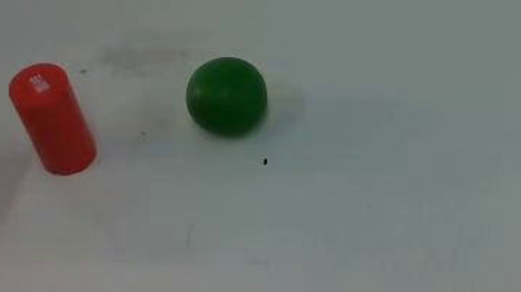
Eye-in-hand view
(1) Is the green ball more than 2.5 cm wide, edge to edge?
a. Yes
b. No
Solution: a
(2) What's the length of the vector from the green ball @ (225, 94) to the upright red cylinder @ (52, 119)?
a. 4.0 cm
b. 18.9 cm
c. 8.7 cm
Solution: c
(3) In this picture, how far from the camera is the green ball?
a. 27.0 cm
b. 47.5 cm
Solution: b
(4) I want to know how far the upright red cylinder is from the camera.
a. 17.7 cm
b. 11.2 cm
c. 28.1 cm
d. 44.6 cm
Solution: d
